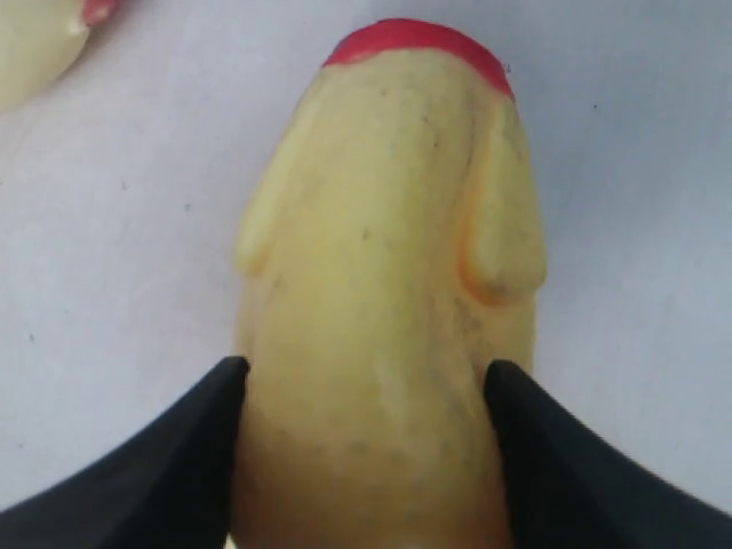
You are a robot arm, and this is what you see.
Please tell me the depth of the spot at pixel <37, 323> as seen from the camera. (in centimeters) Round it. ~15 centimeters.
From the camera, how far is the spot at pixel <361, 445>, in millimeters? ~84 millimeters.
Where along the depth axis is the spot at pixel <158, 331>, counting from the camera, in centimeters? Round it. ~16 centimeters.
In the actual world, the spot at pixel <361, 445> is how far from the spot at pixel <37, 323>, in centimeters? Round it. ~11 centimeters.
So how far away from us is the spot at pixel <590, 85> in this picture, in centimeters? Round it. ~18 centimeters.
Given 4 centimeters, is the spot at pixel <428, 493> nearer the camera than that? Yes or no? No.
